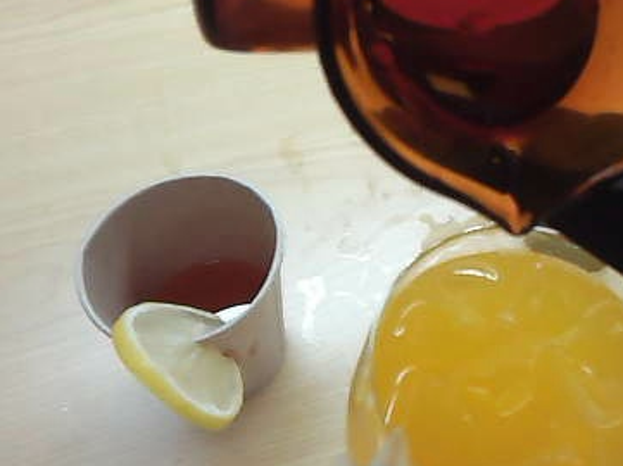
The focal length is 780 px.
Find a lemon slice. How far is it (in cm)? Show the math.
Pixel: (195, 378)
Opposite edges: (135, 305), (239, 409)
Apparent span = sqrt((239 - 135)^2 + (409 - 305)^2) = 147 px
True span: about 5.2 cm
Depth = focal length * true span / apparent span = 780 * 5.2 / 147 = 27.6 cm
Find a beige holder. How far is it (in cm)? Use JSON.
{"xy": [180, 223], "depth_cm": 33.1}
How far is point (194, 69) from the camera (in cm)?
46.9
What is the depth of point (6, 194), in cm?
41.9
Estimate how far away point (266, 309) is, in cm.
30.1
